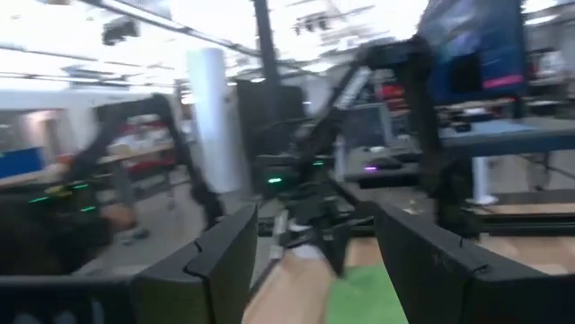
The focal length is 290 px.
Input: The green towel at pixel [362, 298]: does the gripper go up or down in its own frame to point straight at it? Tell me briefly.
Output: It's down.
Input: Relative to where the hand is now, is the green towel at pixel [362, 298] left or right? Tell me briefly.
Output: Right, no doubt.
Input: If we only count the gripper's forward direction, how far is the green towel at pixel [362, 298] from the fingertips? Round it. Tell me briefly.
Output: Looks like 27 cm.
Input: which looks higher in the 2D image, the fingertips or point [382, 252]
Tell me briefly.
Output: The fingertips are higher in the 2D image.
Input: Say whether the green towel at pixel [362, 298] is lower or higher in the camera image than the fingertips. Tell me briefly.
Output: The green towel at pixel [362, 298] is lower in the camera image.
